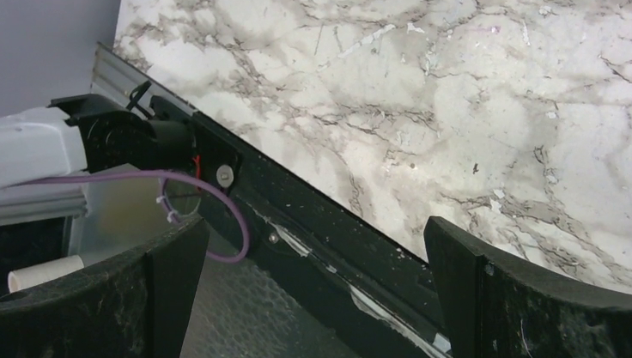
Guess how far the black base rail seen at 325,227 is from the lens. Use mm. 388 millimeters
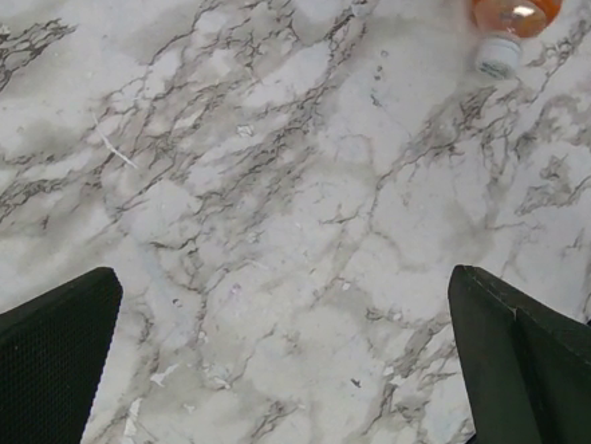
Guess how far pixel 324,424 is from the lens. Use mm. 386 millimeters
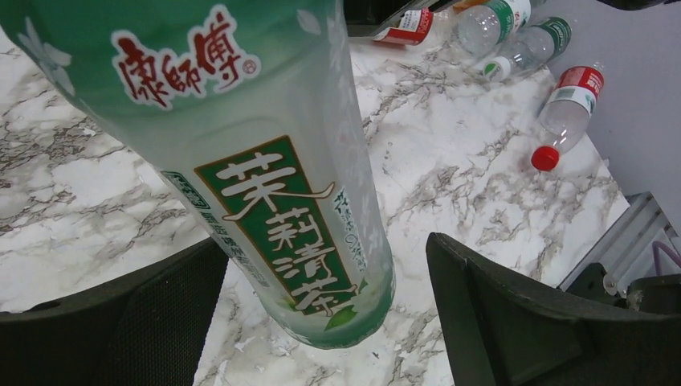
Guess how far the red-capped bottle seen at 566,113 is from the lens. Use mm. 493 millimeters
